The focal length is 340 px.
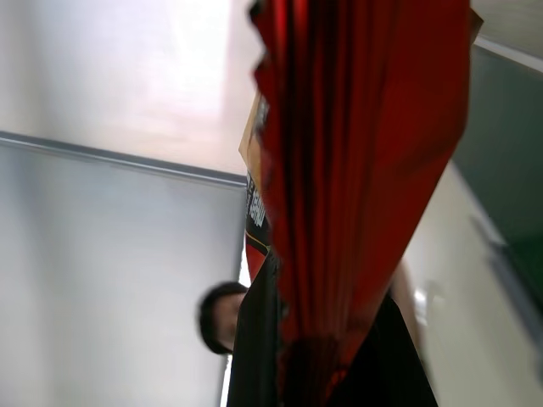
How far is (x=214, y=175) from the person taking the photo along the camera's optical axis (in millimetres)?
920

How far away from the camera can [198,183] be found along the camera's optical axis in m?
0.922

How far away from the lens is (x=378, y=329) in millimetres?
66

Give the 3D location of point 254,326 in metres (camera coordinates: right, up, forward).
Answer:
(-0.003, -0.023, 0.065)

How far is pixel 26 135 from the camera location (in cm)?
85.8

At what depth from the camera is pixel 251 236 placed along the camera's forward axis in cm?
13.1

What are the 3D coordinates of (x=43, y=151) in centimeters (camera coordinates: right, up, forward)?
(-59.9, 14.0, 86.7)

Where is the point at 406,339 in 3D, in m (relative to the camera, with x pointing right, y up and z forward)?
(0.026, -0.027, 0.065)

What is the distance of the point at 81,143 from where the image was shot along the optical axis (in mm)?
878

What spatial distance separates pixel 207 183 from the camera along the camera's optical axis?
924 mm

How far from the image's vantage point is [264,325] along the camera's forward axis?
0.209ft

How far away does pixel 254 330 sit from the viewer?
6.4 centimetres
